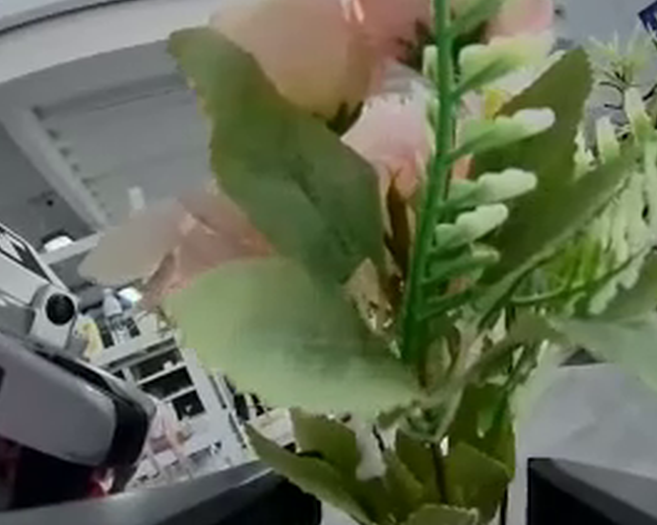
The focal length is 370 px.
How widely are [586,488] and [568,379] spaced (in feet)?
1.565

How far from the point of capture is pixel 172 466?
1312mm

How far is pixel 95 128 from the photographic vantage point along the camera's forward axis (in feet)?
7.866

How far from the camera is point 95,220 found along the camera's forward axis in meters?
3.095

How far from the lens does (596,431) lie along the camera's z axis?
29.8cm

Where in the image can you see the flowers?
[436, 225]

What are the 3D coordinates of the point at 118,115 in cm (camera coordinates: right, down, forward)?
(-140.4, -94.7, 238.3)

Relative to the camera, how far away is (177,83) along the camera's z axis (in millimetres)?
2330

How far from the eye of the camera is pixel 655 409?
0.271 metres

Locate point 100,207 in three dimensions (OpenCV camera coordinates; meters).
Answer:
(-2.079, -0.498, 3.363)

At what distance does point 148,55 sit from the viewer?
5.555 ft

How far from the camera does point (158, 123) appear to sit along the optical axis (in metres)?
2.637
